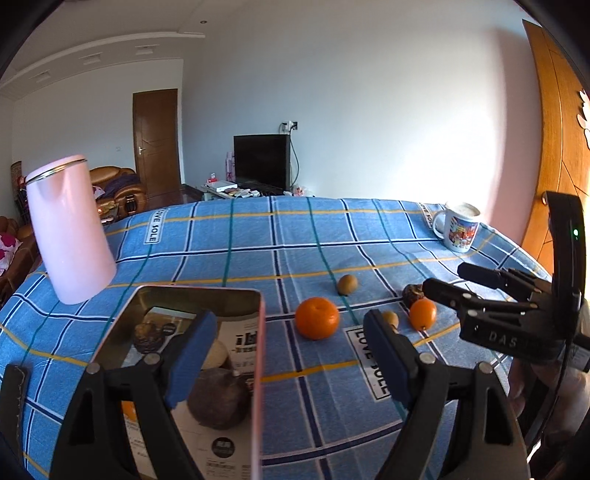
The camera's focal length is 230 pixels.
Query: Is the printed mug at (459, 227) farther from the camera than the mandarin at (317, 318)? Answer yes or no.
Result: Yes.
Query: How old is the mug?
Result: Can't tell from a photo.
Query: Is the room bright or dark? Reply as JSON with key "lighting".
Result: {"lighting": "bright"}
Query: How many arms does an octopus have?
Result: Eight arms
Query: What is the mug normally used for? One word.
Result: Drinking
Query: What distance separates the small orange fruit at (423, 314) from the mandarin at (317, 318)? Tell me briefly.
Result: That's roughly 12.7 cm.
